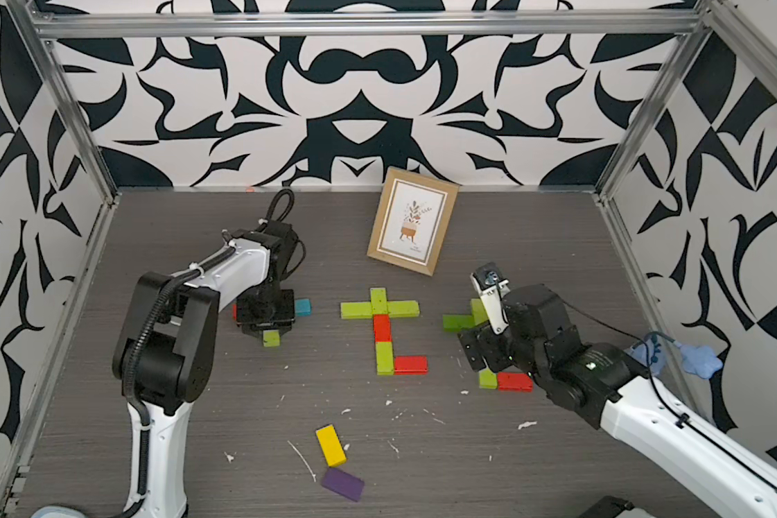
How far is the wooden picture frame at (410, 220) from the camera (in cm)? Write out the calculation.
Real size ≈ 19.4 cm
Endpoints: (397, 265), (424, 174)
Apparent size = sqrt((424 - 397)^2 + (265 - 174)^2) = 95 px
Focal length ≈ 530 px
Distance from the camera = focal length * real size / apparent size = 530 * 19.4 / 95 = 108.2 cm
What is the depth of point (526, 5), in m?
0.935
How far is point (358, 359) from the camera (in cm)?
95.9
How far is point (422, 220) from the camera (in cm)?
104.7
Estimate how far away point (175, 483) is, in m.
0.646
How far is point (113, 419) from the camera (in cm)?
58.4
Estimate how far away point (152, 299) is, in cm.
57.0
